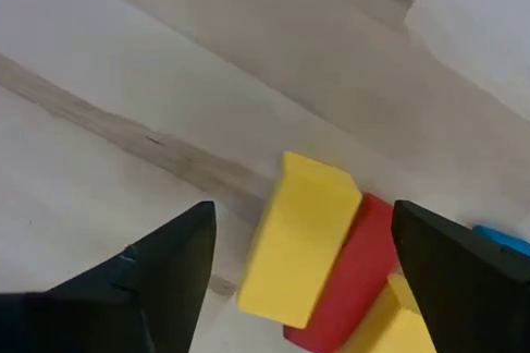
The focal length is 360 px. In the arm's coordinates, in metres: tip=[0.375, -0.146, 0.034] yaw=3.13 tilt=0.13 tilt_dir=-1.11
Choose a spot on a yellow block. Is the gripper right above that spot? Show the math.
Yellow block: pixel (297, 238)
Where the gripper would land: (312, 200)
Gap right in the picture ≈ -0.005 m
Gap up in the picture ≈ -0.015 m
Picture right, in the arm's axes = (cos(yaw), sin(yaw)) = (cos(3.13), sin(3.13)) = (-1.000, 0.012)
Picture up, in the arm's axes = (-sin(yaw), cos(yaw)) = (-0.012, -1.000)
Move = gap right × picture right + gap up × picture up = -0.005 × (-1.000, 0.012) + (-0.015) × (-0.012, -1.000) = (0.005, 0.015) m
Goal = tip + move = (0.375, -0.146) + (0.005, 0.015) = (0.380, -0.131) m
Distance to move = √(0.005² + 0.015²) = 0.016 m
Lined up (within 0.02 m)? 0.016 < 0.02, so yes
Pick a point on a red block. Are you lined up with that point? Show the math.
Red block: pixel (352, 276)
Where the gripper would land: (312, 200)
Gap right in the picture ≈ 0.018 m
Gap up in the picture ≈ -0.041 m
Picture right, in the arm's axes = (cos(yaw), sin(yaw)) = (cos(3.13), sin(3.13)) = (-1.000, 0.012)
Picture up, in the arm's axes = (-sin(yaw), cos(yaw)) = (-0.012, -1.000)
Move = gap right × picture right + gap up × picture up = 0.018 × (-1.000, 0.012) + (-0.041) × (-0.012, -1.000) = (-0.018, 0.041) m
Goal = tip + move = (0.375, -0.146) + (-0.018, 0.041) = (0.357, -0.105) m
Distance to move = √((-0.018)² + 0.041²) = 0.045 m
Lined up (within 0.02 m)? 0.045 ≥ 0.02, so no
